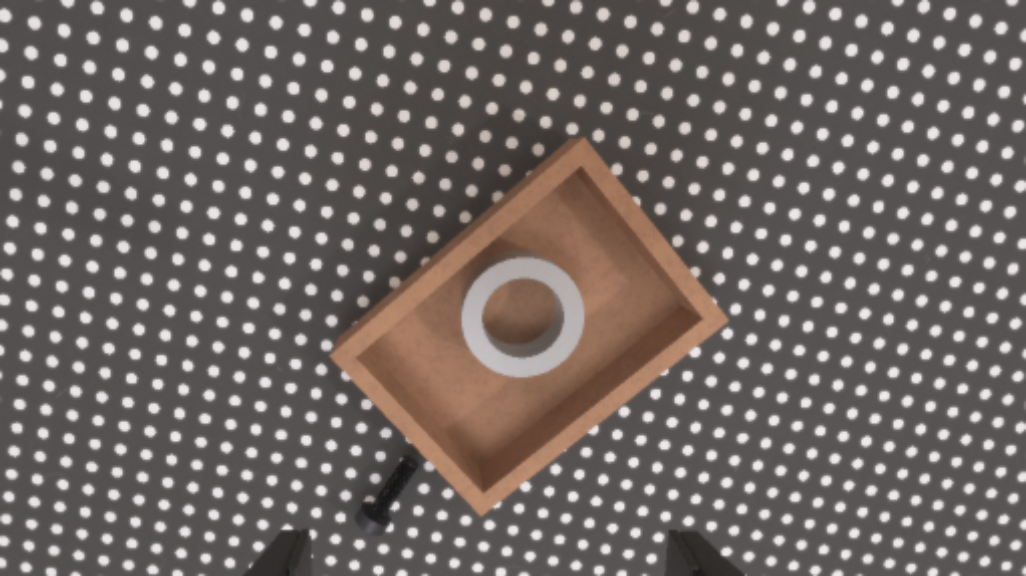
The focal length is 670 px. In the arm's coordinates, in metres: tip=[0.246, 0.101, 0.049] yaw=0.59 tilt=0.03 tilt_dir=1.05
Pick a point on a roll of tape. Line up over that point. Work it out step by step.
Roll of tape: at (547, 342)
Spot straight below the gripper: (462, 376)
Offset right in the picture ≈ 0.034 m
Offset up in the picture ≈ 0.018 m
Picture right, in the arm's axes = (cos(yaw), sin(yaw)) = (cos(0.59), sin(0.59)) = (0.831, 0.556)
Picture up, in the arm's axes = (-sin(yaw), cos(yaw)) = (-0.556, 0.831)
Move = offset right × picture right + offset up × picture up = 0.034 × (0.831, 0.556) + 0.018 × (-0.556, 0.831) = (0.018, 0.034) m
New position = tip + move = (0.246, 0.101) + (0.018, 0.034) = (0.264, 0.135) m
Distance to move = √(0.018² + 0.034²) = 0.038 m
Already lined up (within 0.02 m)? 0.038 ≥ 0.02, so no
